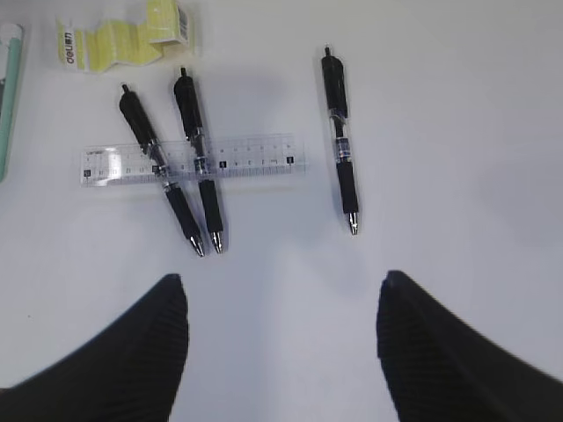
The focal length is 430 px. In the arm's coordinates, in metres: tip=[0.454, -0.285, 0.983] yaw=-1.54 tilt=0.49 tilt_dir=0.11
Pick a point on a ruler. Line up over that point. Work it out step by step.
Ruler: pixel (194, 160)
Going straight down, the gripper lands at: (285, 246)
Error right in the image ≈ -0.067 m
Error up in the image ≈ 0.065 m
Image right, in the arm's axes = (cos(yaw), sin(yaw)) = (cos(-1.54), sin(-1.54)) = (0.031, -1.000)
Image up, in the arm's axes = (-sin(yaw), cos(yaw)) = (1.000, 0.031)
Move = error right × image right + error up × image up = -0.067 × (0.031, -1.000) + 0.065 × (1.000, 0.031) = (0.063, 0.069) m
Target = tip + move = (0.454, -0.285) + (0.063, 0.069) = (0.517, -0.216) m
Length of the move = √(0.063² + 0.069²) = 0.093 m
Already lined up (within 0.02 m)? 0.093 ≥ 0.02, so no
